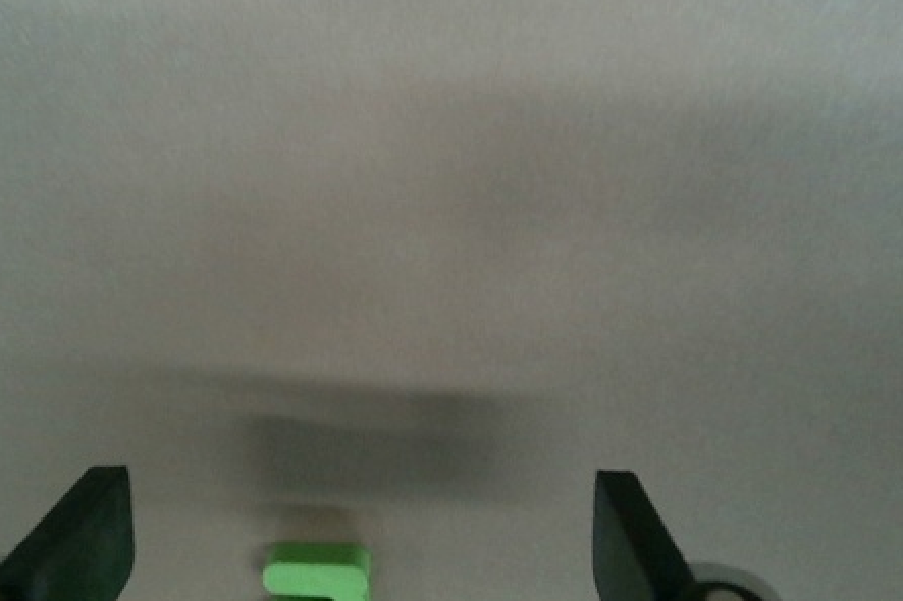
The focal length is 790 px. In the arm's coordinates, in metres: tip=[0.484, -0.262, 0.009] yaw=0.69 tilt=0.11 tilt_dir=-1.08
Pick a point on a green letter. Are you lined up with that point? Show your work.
Green letter: pixel (314, 591)
Going straight down, the gripper lands at: (368, 473)
Error right in the picture ≈ -0.013 m
Error up in the picture ≈ -0.025 m
Picture right, in the arm's axes = (cos(yaw), sin(yaw)) = (cos(0.69), sin(0.69)) = (0.771, 0.637)
Picture up, in the arm's axes = (-sin(yaw), cos(yaw)) = (-0.637, 0.771)
Move = error right × picture right + error up × picture up = -0.013 × (0.771, 0.637) + (-0.025) × (-0.637, 0.771) = (0.006, -0.028) m
New position = tip + move = (0.484, -0.262) + (0.006, -0.028) = (0.490, -0.290) m
Length of the move = √(0.006² + (-0.028)²) = 0.029 m
Lined up (within 0.02 m)? 0.029 ≥ 0.02, so no
